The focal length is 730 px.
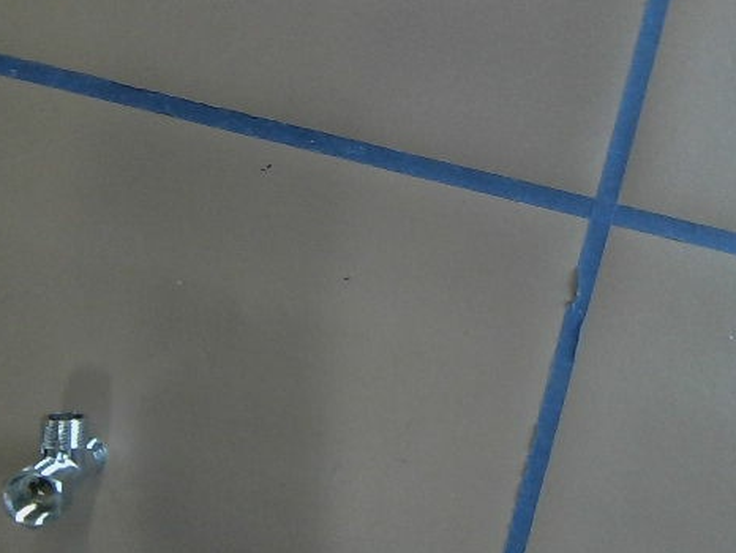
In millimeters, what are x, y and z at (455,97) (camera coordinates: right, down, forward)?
(42, -85, 344)

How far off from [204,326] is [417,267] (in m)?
0.107

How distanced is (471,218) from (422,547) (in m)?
0.161

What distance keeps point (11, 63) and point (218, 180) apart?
115 millimetres

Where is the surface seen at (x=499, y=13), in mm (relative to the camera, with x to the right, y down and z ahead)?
(62, -124, 340)

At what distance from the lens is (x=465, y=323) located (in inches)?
13.82

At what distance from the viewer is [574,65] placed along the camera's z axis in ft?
1.120

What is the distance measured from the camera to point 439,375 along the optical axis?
35.3cm

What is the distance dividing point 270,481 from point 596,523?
0.158 meters

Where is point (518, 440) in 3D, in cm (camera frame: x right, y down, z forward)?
(7.2, 7.8, 35.4)

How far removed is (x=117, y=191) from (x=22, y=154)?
1.96 inches

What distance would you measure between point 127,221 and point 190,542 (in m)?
0.160

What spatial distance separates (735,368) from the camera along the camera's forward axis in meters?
0.349

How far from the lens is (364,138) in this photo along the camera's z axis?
0.346m

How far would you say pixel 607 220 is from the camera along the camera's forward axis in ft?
1.135

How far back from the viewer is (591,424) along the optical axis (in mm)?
353

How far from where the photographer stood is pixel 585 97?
1.123 ft

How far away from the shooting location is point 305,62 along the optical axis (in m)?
0.344
